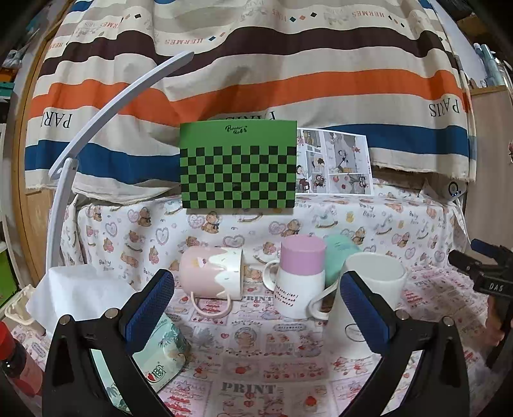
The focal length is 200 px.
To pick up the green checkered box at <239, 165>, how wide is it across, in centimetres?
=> Something like 17 cm.
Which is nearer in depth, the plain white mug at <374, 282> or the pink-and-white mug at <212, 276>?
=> The plain white mug, by the look of it.
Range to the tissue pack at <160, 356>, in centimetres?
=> Roughly 14 cm from the viewpoint.
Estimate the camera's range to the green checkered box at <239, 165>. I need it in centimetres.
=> It's roughly 28 cm from the lens.
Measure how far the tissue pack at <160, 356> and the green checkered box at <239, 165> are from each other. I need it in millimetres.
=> Straight line: 259 mm.
